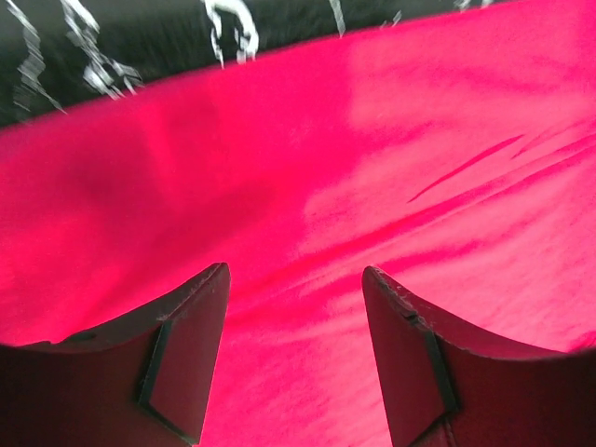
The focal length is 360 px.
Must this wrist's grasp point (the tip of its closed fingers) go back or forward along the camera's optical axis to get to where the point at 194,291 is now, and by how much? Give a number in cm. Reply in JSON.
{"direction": "back", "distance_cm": 4.2}

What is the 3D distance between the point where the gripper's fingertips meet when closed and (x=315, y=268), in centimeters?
4.7

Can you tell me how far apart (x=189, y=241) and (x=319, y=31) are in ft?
0.358

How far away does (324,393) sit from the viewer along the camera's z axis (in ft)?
0.752

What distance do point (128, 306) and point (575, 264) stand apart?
0.336m

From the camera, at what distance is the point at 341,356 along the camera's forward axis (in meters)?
0.224

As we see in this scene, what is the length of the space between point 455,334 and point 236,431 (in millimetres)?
178

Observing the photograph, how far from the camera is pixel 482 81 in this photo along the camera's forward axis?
0.200m

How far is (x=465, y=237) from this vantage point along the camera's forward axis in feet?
0.771

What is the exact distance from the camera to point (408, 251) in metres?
0.218

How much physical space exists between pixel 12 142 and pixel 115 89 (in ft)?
0.130

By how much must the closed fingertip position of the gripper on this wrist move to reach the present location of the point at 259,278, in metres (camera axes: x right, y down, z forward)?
(-0.018, 0.007, 0.034)

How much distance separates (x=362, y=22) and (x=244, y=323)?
15.6cm

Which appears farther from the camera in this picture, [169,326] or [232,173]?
[232,173]

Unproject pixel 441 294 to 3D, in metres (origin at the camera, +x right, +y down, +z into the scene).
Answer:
(0.096, 0.046, 0.244)

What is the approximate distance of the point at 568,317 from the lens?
1.064 ft

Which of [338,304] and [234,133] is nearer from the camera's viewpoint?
[234,133]

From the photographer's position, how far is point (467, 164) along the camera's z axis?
0.215m

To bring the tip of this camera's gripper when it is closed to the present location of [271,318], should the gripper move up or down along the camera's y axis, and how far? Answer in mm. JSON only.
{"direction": "down", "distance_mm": 29}

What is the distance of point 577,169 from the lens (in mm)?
260

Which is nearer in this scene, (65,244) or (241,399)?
(65,244)

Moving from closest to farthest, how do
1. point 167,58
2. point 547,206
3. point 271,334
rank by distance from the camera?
1. point 167,58
2. point 271,334
3. point 547,206

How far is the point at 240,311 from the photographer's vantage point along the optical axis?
0.607 feet

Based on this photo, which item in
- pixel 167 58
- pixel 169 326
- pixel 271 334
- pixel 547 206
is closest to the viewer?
pixel 169 326

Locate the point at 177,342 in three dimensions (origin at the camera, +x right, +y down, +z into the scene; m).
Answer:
(-0.030, 0.028, 0.089)

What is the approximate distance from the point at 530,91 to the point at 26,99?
254 mm

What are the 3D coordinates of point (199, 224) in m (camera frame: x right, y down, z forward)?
(-0.045, -0.001, 0.163)
